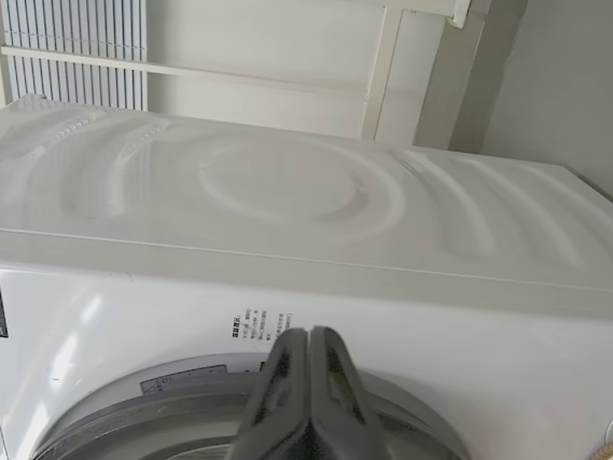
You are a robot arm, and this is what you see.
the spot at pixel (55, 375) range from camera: 16.8 in
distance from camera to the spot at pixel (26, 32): 42.4 in
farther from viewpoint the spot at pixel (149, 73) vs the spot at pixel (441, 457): the spot at pixel (149, 73)
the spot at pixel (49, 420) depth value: 17.4 in
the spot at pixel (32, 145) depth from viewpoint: 21.4 in
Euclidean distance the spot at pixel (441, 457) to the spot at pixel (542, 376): 4.3 in
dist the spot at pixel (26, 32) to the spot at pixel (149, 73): 10.0 in
